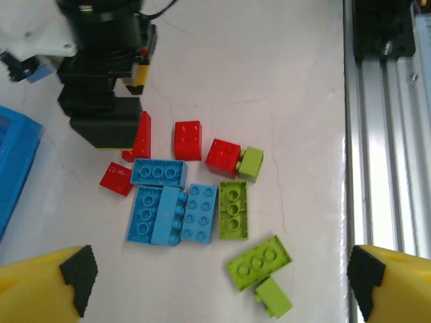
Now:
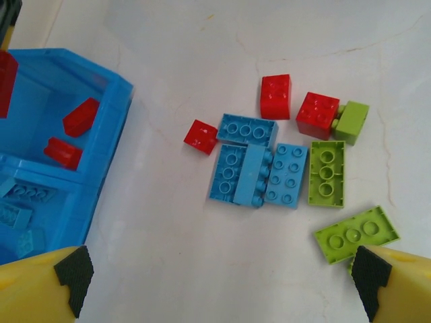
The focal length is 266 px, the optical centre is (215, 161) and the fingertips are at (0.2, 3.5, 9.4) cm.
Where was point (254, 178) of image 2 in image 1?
[170, 218]
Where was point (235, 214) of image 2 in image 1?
[153, 254]
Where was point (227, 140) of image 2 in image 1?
[141, 183]
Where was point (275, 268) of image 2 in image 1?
[193, 303]
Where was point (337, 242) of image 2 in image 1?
[245, 270]
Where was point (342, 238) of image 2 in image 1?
[249, 266]
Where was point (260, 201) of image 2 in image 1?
[177, 239]
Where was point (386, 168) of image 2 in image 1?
[280, 201]
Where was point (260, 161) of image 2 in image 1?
[175, 201]
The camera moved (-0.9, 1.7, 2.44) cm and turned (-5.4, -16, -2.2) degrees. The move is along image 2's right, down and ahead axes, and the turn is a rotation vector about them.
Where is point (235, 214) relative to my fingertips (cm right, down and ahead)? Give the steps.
Same point in image 1: (153, 254)
Lens distortion: small
Corrected for the turn = (153, 254) rotated by (5.4, 16, 2.2) degrees = (226, 224)
Disparity in y = 224 - 214 = 10 px
Pixels from centre = 224 - 161 = 63 px
Depth = (focal length * move down - pixels from centre * move ahead) / disparity = (266 * 1.7 - 63 * 2.44) / 10 = (452.2 - 153.72) / 10 = 298.48 / 10 = 29.8 cm
Right of the camera = (x - centre x) * depth / focal length = (235 - 215) * 29.8 / 266 = 2.2 cm
Down from the camera = (y - centre y) * depth / focal length = (214 - 161) * 29.8 / 266 = 5.9 cm
Offset = (right, down, depth) - fingertips = (2.2, 5.9, 29.8) - (0.2, 3.5, 9.4) = (2.0, 2.4, 20.4) cm
Is that point where the fingertips would close? no
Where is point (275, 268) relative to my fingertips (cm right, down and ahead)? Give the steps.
Same point in image 1: (193, 303)
Lens distortion: small, but the parallax is too slight for a reliable depth
Estimated depth ≈ 26.6 cm
Right of the camera ≈ 6.0 cm
Down from the camera ≈ 10.9 cm
Offset = (right, down, depth) - fingertips = (6.0, 10.9, 26.6) - (0.2, 3.5, 9.4) = (5.8, 7.4, 17.2) cm
Is that point where the fingertips would close? no
